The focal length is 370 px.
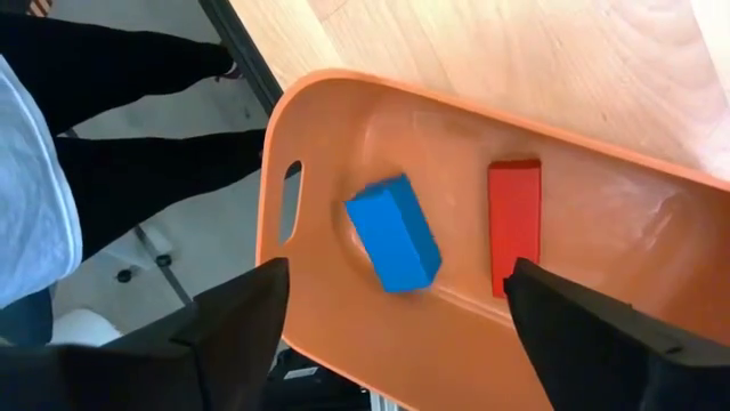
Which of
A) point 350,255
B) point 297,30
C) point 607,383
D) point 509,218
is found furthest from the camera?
point 350,255

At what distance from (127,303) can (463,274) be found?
103.57 inches

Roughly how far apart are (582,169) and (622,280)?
65 millimetres

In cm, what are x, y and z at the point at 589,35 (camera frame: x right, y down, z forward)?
(9.7, -7.5, 16.0)

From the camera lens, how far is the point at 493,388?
0.637 ft

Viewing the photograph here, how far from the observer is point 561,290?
83mm

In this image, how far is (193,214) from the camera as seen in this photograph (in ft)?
5.585

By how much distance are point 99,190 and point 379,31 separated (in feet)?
1.669

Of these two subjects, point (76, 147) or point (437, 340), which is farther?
point (76, 147)

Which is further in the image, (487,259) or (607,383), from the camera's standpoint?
(487,259)

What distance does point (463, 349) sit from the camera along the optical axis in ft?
0.691

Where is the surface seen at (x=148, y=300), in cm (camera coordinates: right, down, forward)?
(-128.7, 54.7, 215.9)

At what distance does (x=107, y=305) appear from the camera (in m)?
2.387

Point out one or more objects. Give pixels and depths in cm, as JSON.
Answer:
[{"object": "blue block", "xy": [394, 232], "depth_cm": 20.1}, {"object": "red block", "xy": [514, 223], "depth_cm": 18.8}, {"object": "orange tray", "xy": [342, 126], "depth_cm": 19.4}]

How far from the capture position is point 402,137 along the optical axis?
0.684ft

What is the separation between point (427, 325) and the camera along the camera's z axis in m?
0.220

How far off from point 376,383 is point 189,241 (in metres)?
1.835

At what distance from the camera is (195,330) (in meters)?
0.062
